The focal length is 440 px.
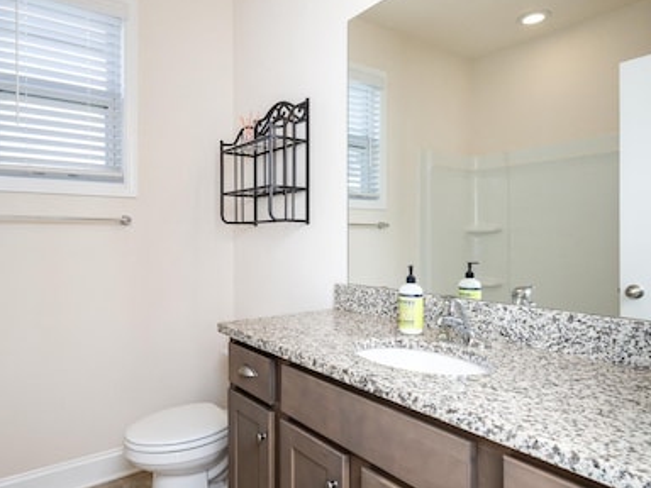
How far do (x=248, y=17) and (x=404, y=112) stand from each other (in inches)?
48.2

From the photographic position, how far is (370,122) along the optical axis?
5.66 feet

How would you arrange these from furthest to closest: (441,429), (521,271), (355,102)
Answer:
(355,102)
(521,271)
(441,429)

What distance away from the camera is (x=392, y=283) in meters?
1.65

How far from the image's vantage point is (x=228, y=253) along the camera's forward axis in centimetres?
247

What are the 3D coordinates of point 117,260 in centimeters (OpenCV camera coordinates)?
(-104, 8, 205)

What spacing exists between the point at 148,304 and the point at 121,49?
1.29 metres

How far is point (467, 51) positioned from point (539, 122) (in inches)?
13.8

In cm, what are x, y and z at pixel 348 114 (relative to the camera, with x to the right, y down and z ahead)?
(8, -53, 178)

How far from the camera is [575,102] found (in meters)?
1.23

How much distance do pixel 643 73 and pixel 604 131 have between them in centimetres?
14

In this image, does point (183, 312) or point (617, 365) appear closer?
point (617, 365)

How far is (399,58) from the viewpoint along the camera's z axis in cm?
164

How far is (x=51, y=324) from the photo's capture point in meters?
1.87

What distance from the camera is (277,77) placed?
2.11 m

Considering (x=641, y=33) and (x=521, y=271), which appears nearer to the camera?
(x=641, y=33)

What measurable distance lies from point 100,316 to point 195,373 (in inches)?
24.4

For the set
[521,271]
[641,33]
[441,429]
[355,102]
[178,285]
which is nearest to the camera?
[441,429]

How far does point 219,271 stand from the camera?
243 centimetres

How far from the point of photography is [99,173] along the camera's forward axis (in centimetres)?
197

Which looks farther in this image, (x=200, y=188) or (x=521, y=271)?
(x=200, y=188)

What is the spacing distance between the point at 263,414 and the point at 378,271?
0.68 meters

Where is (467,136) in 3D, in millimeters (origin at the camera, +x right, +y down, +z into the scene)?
(439, -348, 1460)
